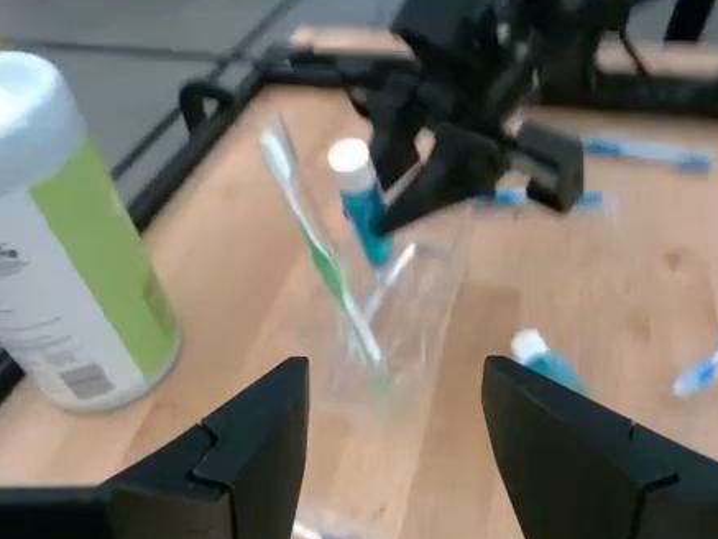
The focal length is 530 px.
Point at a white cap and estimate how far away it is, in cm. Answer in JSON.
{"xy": [349, 160], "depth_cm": 28.6}
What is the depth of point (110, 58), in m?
2.850
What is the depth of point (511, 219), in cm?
47.4
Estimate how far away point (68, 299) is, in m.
0.297
